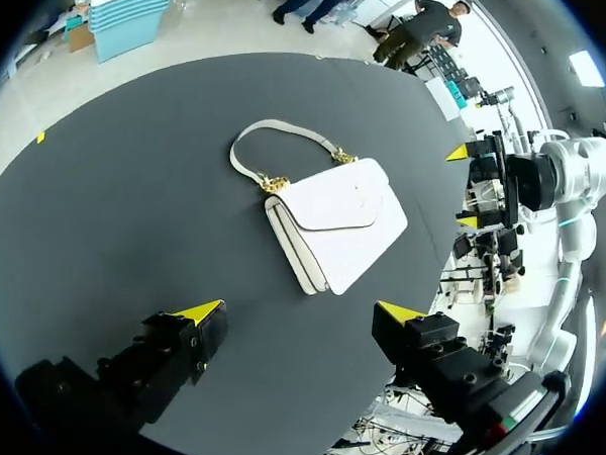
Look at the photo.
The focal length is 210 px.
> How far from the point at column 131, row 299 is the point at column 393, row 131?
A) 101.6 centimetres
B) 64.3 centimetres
B
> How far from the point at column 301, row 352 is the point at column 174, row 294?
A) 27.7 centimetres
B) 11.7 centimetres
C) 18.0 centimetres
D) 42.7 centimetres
C
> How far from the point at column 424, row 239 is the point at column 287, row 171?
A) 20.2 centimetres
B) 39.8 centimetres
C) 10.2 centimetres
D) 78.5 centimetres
B
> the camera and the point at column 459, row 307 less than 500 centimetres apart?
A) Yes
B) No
A
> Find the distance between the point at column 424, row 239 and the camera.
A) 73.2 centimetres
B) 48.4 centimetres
B
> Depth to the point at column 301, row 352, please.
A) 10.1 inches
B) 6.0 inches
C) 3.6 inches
A
